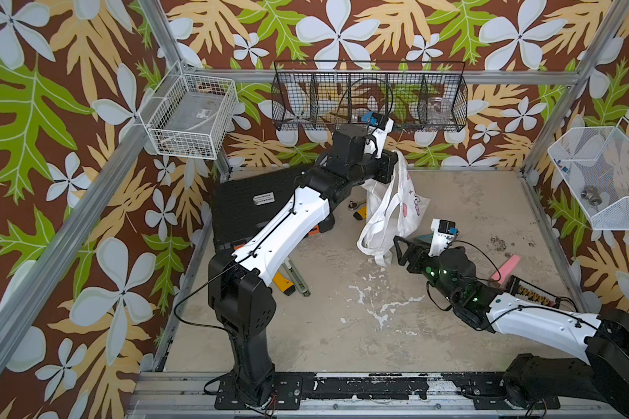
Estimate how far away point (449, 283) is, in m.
0.65
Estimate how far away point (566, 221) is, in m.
1.04
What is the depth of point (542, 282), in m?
0.95
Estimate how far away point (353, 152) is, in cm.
60.4
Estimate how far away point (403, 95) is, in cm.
98.8
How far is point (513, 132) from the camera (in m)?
1.14
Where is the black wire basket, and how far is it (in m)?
(410, 96), 0.993 m
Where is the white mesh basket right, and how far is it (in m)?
(615, 176), 0.829 m
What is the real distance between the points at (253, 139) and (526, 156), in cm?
104.9
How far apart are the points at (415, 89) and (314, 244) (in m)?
0.58
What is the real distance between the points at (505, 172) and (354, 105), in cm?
68.0
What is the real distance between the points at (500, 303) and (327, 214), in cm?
37.1
